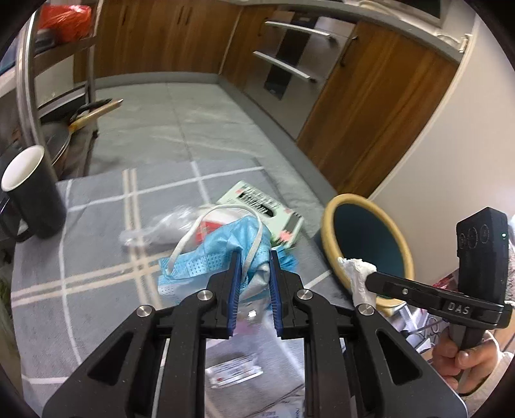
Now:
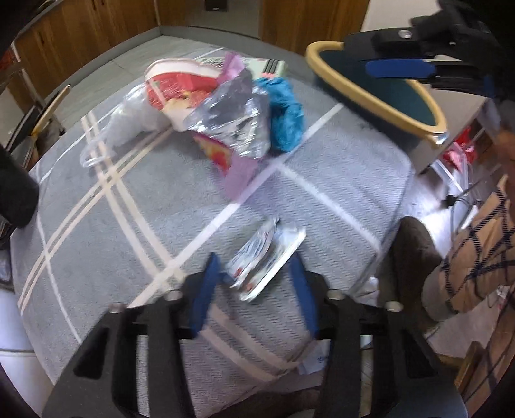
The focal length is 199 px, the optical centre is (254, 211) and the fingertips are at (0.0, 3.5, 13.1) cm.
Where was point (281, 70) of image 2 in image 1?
[297, 231]
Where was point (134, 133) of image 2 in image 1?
[171, 241]
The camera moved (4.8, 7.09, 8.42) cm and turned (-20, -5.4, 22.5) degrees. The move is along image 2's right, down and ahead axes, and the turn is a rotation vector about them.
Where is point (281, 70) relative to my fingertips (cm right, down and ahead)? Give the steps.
Match in image 1: (297, 231)
Lens distortion: too large to triangulate
Estimated depth ≈ 20.0 cm
Right of the camera ≈ 3.4 cm
Down from the camera ≈ -17.5 cm
Offset = (right, down, depth) − fingertips = (3.4, -17.5, 20.0) − (0.0, 3.5, 13.1) = (3.4, -21.0, 6.9) cm
Is that point where the fingertips would close? no
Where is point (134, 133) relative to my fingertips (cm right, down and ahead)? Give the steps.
Match in image 1: (171, 241)
Lens distortion: too large to triangulate
Estimated depth ≈ 16.8 cm
Right of the camera ≈ -12.7 cm
Down from the camera ≈ -8.2 cm
Offset = (right, down, depth) − fingertips = (-12.7, -8.2, 16.8) − (0.0, 3.5, 13.1) = (-12.7, -11.7, 3.7) cm
Is that point where the fingertips would close? no
